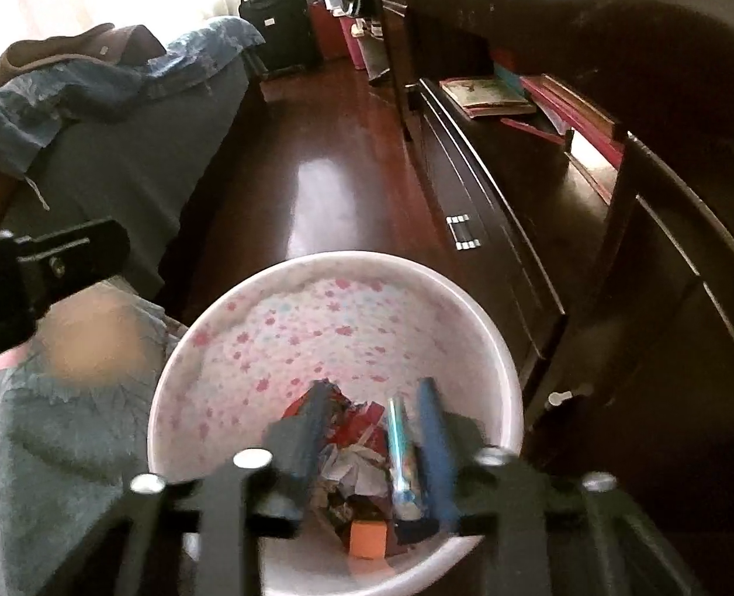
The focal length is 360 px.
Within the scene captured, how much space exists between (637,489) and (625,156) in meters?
0.19

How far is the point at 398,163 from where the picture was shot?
1133mm

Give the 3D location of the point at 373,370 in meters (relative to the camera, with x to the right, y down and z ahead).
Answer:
(0.006, 0.070, 0.343)

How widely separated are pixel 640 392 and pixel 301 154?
4.515 ft

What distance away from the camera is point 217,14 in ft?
6.20

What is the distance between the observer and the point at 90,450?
17.8 centimetres

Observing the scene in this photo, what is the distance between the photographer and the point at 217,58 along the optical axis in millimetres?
1073

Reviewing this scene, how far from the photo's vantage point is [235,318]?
0.807 feet

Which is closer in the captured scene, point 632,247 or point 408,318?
point 632,247

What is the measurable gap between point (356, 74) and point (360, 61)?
9.2 centimetres

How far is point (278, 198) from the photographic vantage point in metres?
1.15

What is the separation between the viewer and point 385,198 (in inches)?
40.72

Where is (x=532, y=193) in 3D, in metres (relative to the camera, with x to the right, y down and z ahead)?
(0.178, -0.113, 0.346)

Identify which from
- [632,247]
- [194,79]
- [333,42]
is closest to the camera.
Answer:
[632,247]

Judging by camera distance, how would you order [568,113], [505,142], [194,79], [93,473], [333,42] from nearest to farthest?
[93,473] < [568,113] < [505,142] < [194,79] < [333,42]

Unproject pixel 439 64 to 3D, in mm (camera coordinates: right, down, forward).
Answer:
(139, -456, 584)

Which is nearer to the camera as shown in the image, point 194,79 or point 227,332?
point 227,332

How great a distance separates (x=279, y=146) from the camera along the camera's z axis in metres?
1.40

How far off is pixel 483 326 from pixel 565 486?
0.405ft

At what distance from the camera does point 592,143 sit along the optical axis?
0.24 meters

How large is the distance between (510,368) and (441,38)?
2.123 ft

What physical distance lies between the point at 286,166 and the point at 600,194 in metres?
1.17

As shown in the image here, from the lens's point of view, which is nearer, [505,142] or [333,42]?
[505,142]
